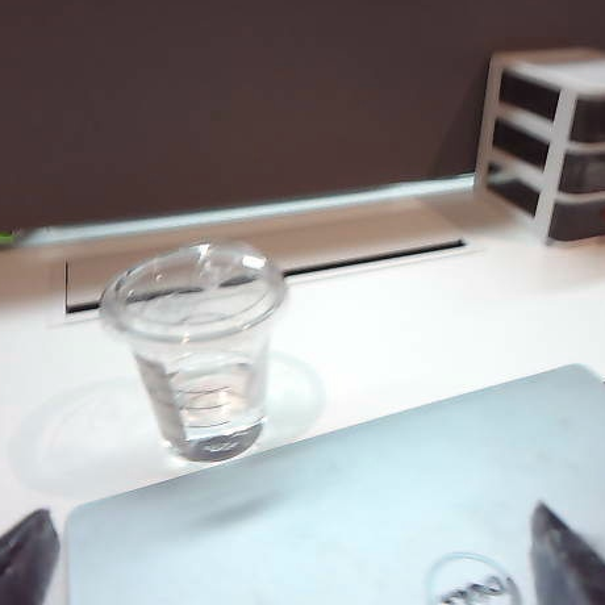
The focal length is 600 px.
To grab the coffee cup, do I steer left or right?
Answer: left
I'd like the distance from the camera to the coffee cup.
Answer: roughly 11.4 inches
